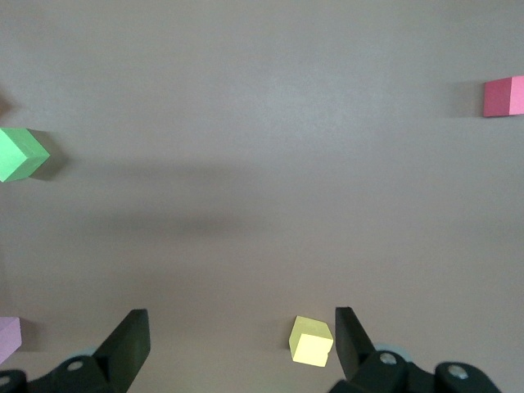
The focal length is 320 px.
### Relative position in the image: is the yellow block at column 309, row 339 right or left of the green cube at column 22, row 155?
right

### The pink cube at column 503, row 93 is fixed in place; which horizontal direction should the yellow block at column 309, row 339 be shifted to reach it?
right

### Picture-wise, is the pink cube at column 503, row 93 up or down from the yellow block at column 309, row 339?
up

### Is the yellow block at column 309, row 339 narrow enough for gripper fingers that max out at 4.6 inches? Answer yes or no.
Yes

